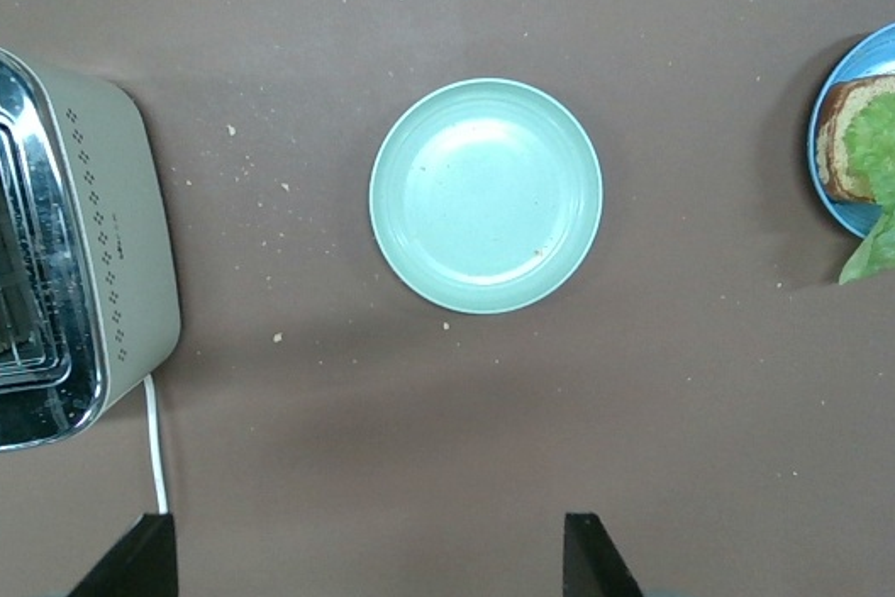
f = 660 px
To get rid of the toaster @ x=26, y=153 with a single half-width crop, which side should I cut away, right or left?
Answer: Left.
Would cropping away the left half of this picture keep the toaster @ x=26, y=153 in view?
Answer: No.
